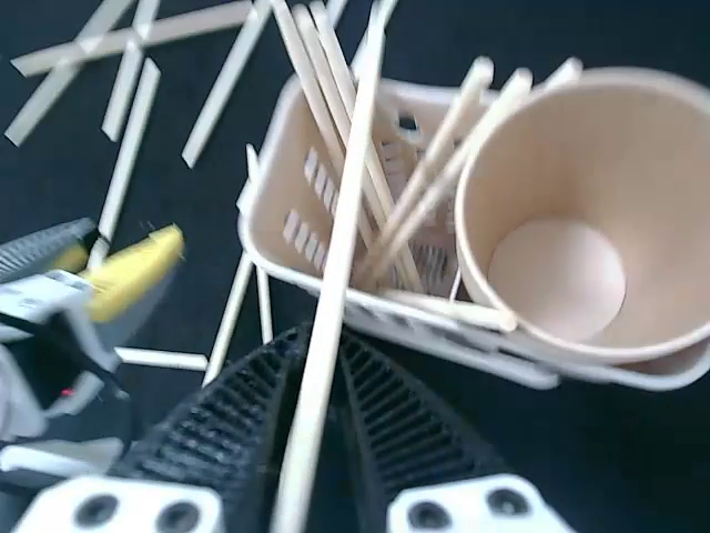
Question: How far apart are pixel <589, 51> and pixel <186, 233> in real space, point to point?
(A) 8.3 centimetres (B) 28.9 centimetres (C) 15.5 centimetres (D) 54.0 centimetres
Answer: (B) 28.9 centimetres

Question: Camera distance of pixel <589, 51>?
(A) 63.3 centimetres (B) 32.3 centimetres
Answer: (B) 32.3 centimetres

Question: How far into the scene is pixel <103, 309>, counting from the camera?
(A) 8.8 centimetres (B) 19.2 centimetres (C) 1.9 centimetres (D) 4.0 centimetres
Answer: (B) 19.2 centimetres

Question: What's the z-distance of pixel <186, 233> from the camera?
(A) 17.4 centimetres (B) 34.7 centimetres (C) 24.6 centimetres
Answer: (B) 34.7 centimetres

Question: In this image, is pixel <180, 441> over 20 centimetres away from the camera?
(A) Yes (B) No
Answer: (B) No

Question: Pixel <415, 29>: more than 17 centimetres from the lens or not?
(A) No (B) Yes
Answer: (B) Yes

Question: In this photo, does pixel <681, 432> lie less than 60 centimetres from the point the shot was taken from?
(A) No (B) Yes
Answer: (B) Yes

